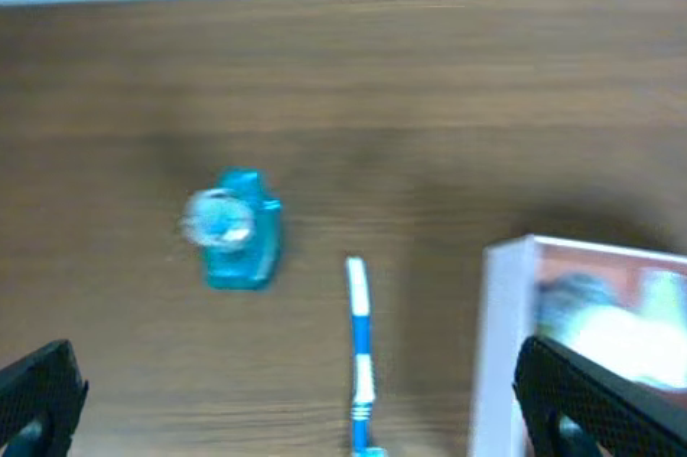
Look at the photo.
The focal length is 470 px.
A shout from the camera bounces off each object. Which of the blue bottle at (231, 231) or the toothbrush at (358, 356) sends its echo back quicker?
The blue bottle.
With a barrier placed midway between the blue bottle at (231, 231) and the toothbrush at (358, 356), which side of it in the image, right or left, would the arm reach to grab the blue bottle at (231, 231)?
Left.
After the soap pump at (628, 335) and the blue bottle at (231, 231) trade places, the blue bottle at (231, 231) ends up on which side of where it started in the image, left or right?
Right.
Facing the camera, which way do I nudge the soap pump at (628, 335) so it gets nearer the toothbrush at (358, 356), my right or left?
Right.
